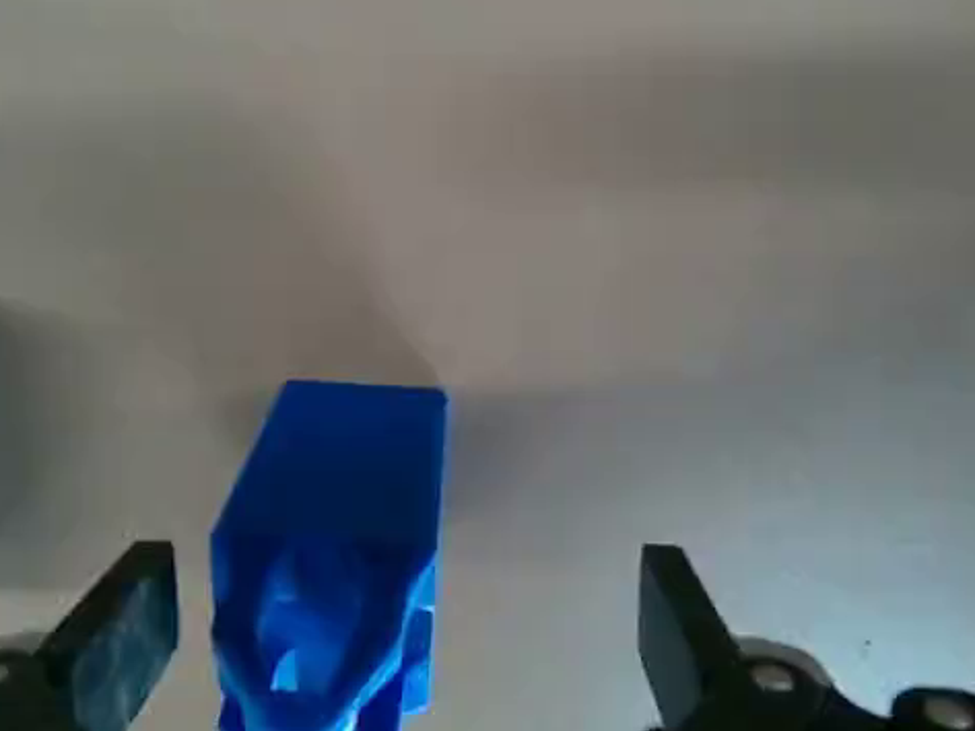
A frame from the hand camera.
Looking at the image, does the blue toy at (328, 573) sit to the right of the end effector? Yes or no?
no
